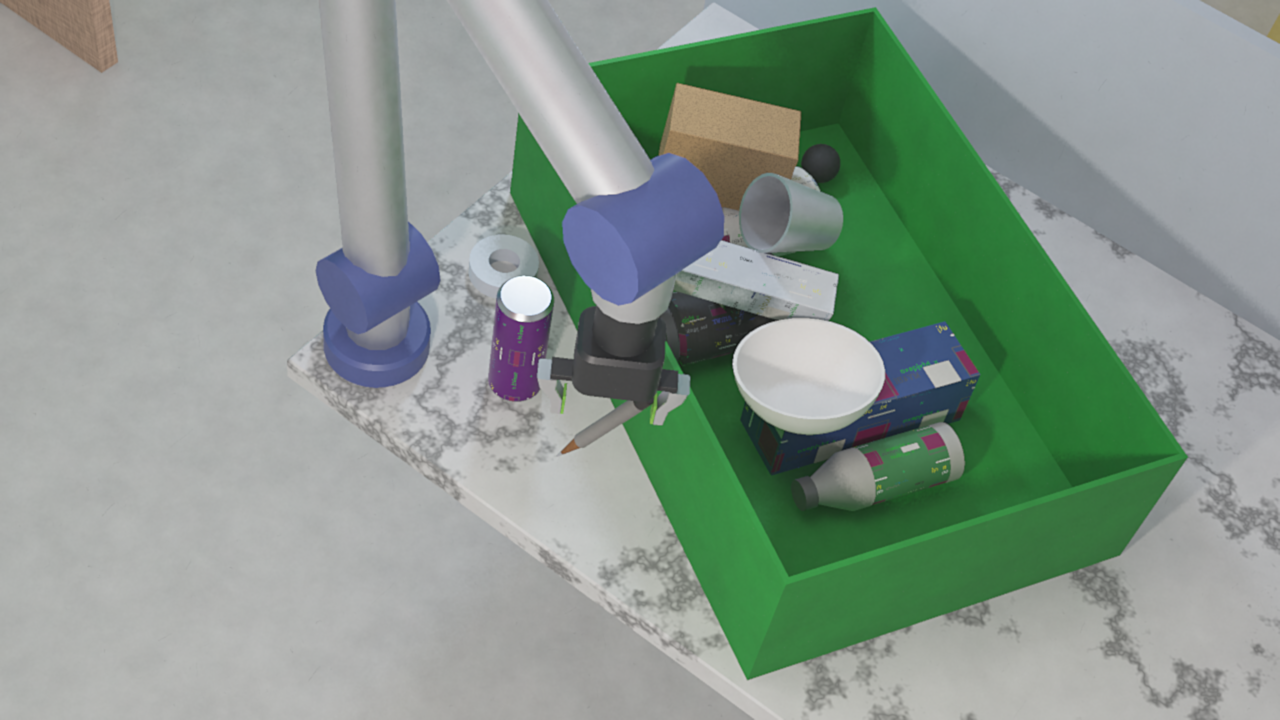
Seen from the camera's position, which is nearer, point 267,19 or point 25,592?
point 25,592

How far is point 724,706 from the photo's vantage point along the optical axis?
2233 millimetres

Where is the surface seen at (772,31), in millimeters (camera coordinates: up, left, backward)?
(339, -137, -1777)

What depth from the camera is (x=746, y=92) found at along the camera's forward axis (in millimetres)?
1838

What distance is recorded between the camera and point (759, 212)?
1659 mm

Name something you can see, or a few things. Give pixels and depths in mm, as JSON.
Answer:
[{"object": "cup", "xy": [774, 216], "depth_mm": 1667}, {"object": "bowl", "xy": [808, 374], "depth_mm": 1621}]

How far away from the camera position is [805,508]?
1.593 metres

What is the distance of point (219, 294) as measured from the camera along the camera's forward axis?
2.525 m

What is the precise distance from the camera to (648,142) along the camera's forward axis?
1839 mm

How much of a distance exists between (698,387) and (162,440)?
979mm

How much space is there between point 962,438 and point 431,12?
1568 millimetres

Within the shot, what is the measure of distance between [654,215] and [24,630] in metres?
1.337

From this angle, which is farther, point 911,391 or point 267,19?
point 267,19

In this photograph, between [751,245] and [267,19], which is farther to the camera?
[267,19]

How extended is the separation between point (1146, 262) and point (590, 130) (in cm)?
91.7

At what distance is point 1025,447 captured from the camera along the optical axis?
170.5 centimetres

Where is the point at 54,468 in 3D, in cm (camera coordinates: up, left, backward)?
(-14.6, 78.7, -231.2)

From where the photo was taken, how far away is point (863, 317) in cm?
177.9
